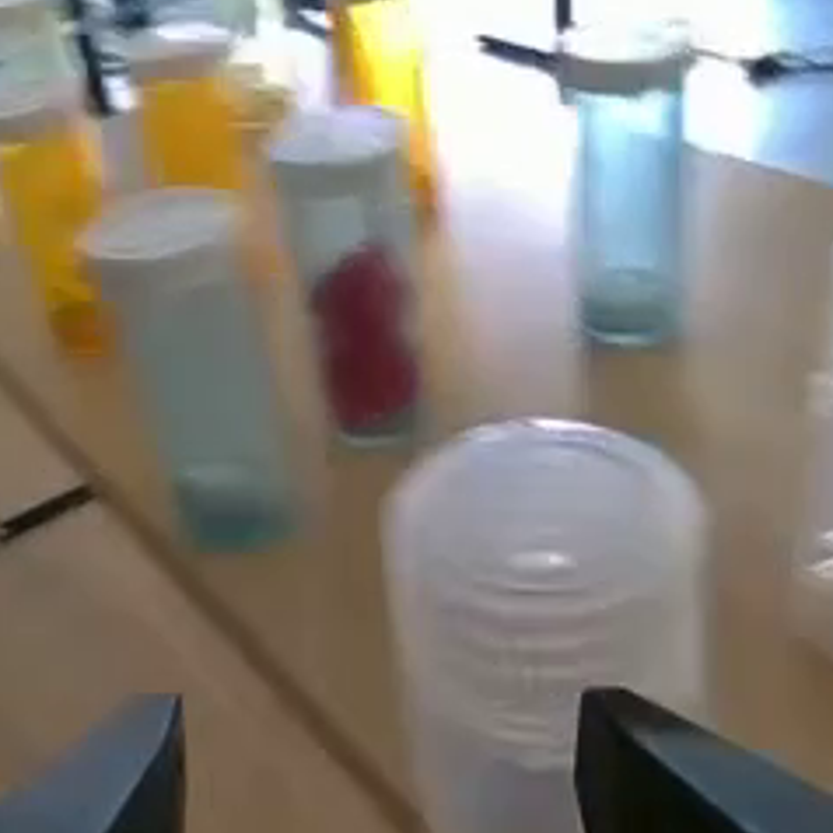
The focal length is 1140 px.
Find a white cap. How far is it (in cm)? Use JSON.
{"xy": [614, 61], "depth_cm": 20.7}
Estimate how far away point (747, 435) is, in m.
0.214
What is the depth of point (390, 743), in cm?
17.3
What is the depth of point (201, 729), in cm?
37.8
